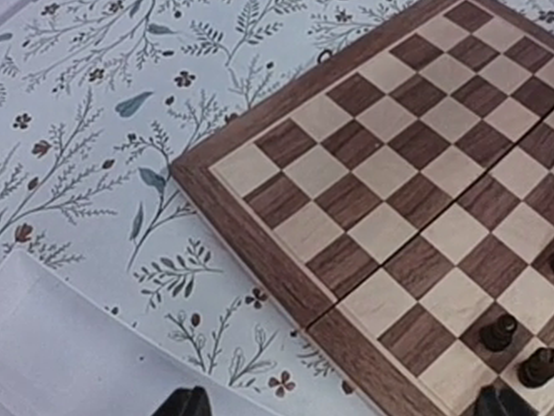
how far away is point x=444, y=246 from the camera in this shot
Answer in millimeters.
312 mm.
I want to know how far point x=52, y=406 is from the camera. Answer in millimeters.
312 mm.
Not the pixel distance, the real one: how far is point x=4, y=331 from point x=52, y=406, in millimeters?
62 mm.
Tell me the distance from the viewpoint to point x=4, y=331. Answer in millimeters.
338 mm.
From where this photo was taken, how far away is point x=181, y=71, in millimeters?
444 mm.
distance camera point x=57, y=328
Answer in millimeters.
338 mm.
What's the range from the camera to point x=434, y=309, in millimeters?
294 mm.
